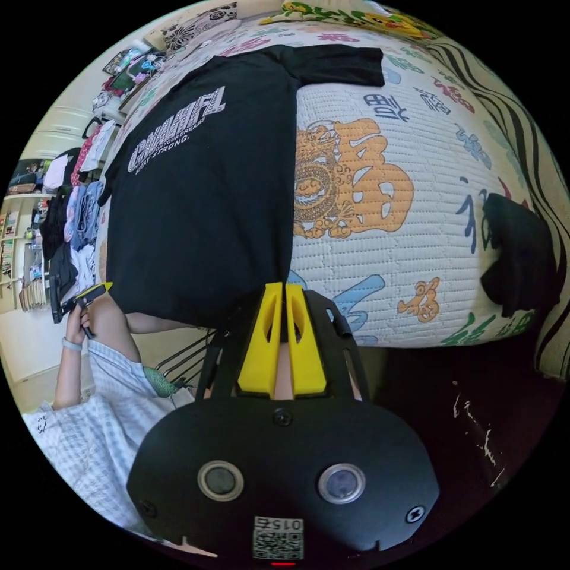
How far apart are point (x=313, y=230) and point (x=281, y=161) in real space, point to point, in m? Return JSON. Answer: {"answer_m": 0.099}
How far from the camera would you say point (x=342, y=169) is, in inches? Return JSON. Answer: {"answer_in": 6.3}
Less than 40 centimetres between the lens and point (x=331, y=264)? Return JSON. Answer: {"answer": true}
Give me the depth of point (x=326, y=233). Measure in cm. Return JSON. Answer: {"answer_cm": 17.8}
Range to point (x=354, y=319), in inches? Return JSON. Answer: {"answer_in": 7.4}
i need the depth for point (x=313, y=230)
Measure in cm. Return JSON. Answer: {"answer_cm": 18.1}
